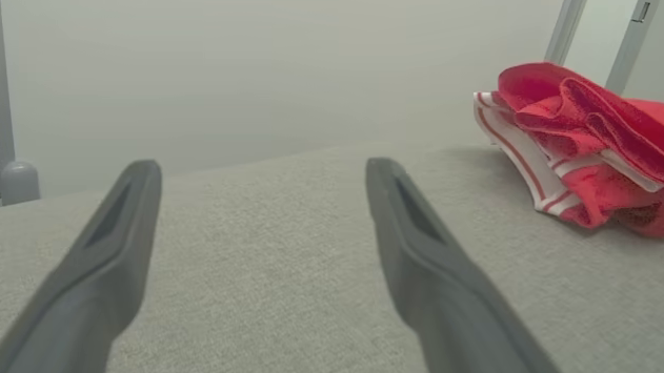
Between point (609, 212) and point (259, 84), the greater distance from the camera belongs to point (259, 84).
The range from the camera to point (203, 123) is 66.4 cm.
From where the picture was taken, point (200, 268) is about 26.3 cm away.
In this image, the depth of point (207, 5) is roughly 58.9 cm.
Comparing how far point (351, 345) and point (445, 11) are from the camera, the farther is point (445, 11).
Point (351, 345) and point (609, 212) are 21.6 cm apart.
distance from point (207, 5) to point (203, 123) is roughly 15.5 cm
